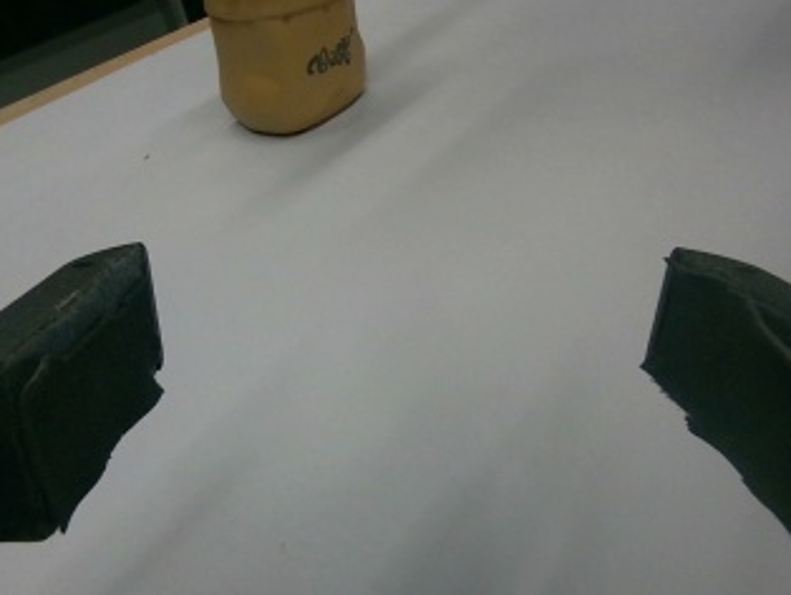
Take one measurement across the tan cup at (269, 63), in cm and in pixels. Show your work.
True span ≈ 7.9 cm
Endpoints: (217, 63), (364, 63)
Apparent span = 364 - 217 = 147 px
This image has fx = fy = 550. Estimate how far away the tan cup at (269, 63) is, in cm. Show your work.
Distance = focal length · true span / apparent span = 550 · 7.9 / 147 = 29.6 cm
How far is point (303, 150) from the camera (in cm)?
28.8
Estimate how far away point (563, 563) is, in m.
0.126
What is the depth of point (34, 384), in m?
0.065
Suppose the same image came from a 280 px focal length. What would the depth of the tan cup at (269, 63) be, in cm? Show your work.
Distance = focal length · true span / apparent span = 280 · 7.9 / 147 = 15.0 cm
